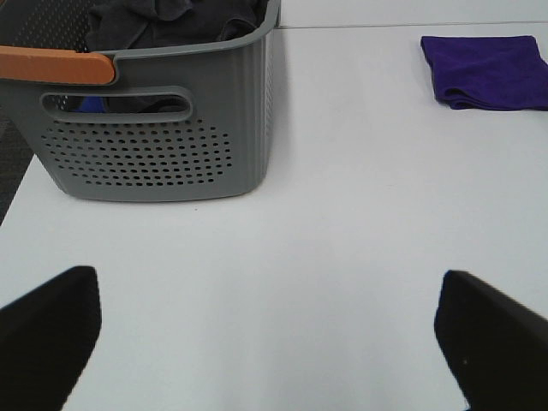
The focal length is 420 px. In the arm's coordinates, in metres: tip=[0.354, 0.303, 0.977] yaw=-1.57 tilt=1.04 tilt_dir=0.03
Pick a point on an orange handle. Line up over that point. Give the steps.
Orange handle: pixel (56, 65)
Where the gripper would land: below the picture
Error right in the picture ≈ -0.157 m
Error up in the picture ≈ 0.209 m
Picture right, in the arm's axes = (cos(yaw), sin(yaw)) = (cos(-1.57), sin(-1.57)) = (0.001, -1.000)
Picture up, in the arm's axes = (-sin(yaw), cos(yaw)) = (1.000, 0.001)
Move = error right × picture right + error up × picture up = -0.157 × (0.001, -1.000) + 0.209 × (1.000, 0.001) = (0.209, 0.157) m
New position = tip + move = (0.354, 0.303) + (0.209, 0.157) = (0.563, 0.460) m
Length of the move = √(0.209² + 0.157²) = 0.261 m
Already lined up (within 0.02 m)? 0.261 ≥ 0.02, so no
